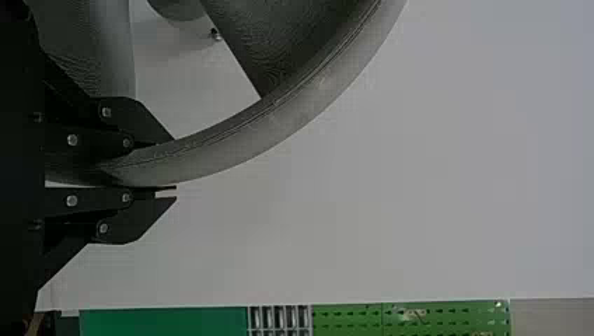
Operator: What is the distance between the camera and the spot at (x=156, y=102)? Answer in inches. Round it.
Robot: ~12 in
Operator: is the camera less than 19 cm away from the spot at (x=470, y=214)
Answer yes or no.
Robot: no
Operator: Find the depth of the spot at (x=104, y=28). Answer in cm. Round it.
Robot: ~14 cm
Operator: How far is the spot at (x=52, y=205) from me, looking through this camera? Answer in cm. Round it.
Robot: ~9 cm
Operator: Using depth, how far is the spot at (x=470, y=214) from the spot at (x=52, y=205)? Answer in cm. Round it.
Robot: ~32 cm
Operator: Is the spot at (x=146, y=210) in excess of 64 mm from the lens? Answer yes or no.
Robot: yes
